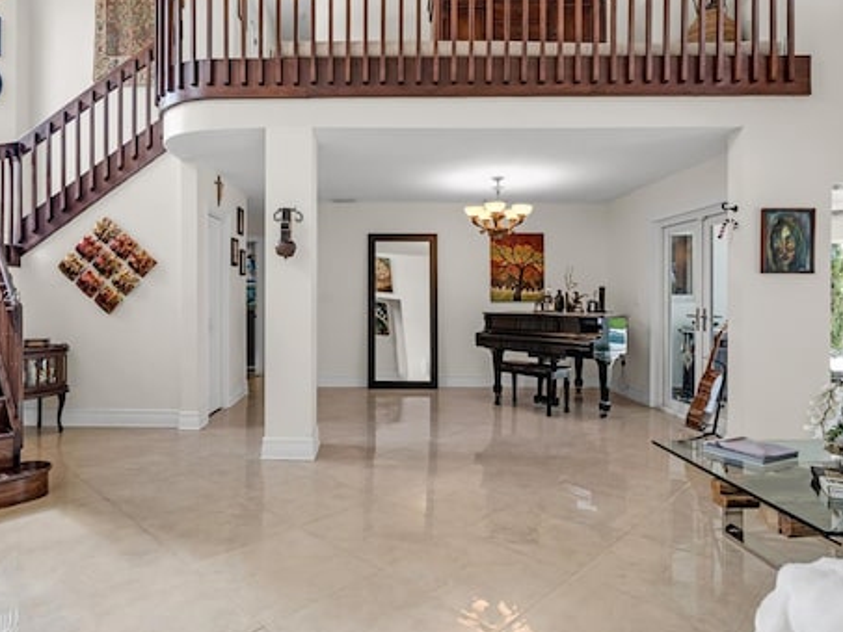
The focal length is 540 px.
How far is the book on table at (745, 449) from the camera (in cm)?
214.8
